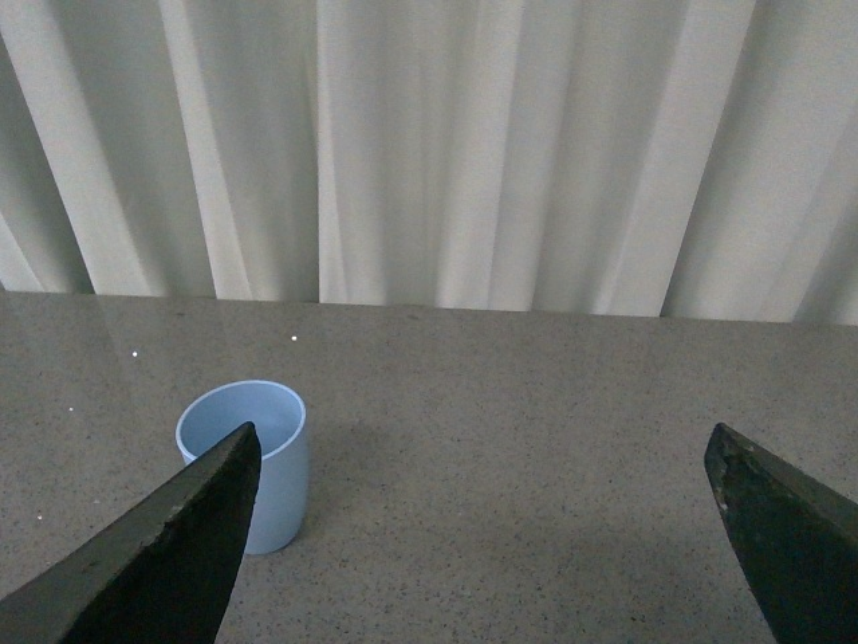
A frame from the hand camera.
Check the distance from my fingertips to the cup at <266, 403>.
Answer: Distance is 296 mm.
